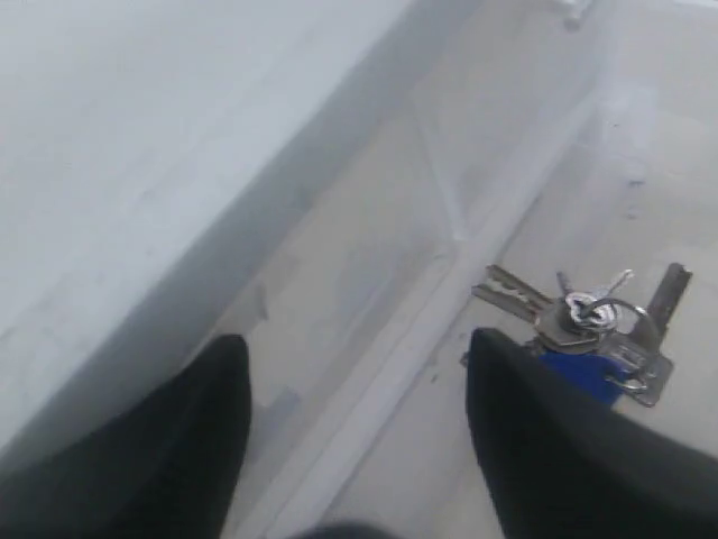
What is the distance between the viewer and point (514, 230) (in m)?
0.350

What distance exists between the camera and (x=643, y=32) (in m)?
0.422

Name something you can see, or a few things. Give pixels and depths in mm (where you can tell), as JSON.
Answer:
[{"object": "drawer floor", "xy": [449, 471], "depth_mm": 284}, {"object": "keys", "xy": [583, 319]}]

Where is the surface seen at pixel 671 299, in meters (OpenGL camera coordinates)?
(0.169, -0.029, -0.299)

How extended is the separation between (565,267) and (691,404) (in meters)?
0.096

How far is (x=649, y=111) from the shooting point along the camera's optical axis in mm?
379

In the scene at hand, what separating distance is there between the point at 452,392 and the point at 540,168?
148mm

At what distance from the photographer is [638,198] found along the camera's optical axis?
1.124 feet

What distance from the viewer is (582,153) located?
37.4 cm

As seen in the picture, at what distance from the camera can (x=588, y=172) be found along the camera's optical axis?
0.365 m

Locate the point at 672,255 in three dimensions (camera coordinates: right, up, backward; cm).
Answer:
(17.8, -0.6, -31.4)

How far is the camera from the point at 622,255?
32.4 centimetres

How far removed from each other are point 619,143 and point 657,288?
0.369ft

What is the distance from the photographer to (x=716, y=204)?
32.3 centimetres

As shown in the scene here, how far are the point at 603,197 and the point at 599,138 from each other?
0.051m
